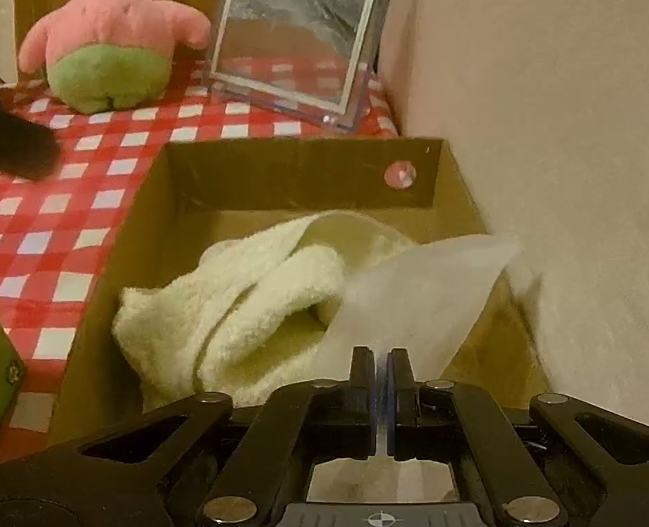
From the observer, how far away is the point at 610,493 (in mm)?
55

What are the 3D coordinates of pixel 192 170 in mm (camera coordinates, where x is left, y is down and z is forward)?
(99, -68, 375)

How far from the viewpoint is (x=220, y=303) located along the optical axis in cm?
24.8

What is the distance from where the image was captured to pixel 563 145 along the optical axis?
0.194 metres

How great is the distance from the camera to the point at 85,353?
0.223m

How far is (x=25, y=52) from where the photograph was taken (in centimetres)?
50.8

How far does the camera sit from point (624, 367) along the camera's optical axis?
153 mm

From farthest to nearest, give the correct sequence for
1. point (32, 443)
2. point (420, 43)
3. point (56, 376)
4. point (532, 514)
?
1. point (420, 43)
2. point (56, 376)
3. point (32, 443)
4. point (532, 514)

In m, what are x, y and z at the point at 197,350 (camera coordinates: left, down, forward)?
(0.060, 0.040, 0.235)

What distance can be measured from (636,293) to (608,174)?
0.145ft

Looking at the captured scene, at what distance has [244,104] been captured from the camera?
1.811 ft

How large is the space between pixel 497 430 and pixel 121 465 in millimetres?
57

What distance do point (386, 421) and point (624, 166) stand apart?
0.120 metres

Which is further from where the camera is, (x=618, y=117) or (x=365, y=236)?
(x=365, y=236)

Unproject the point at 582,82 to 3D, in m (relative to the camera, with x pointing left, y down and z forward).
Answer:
(-0.099, -0.070, 0.173)

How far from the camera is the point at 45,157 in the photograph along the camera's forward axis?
139 millimetres

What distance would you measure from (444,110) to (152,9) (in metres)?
0.361

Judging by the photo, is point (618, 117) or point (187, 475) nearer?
point (187, 475)

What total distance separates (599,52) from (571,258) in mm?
83

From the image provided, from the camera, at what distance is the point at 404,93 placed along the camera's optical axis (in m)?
0.504

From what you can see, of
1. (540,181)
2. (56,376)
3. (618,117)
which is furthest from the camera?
(56,376)

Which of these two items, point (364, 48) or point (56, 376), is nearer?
point (56, 376)

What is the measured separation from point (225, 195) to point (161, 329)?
168mm
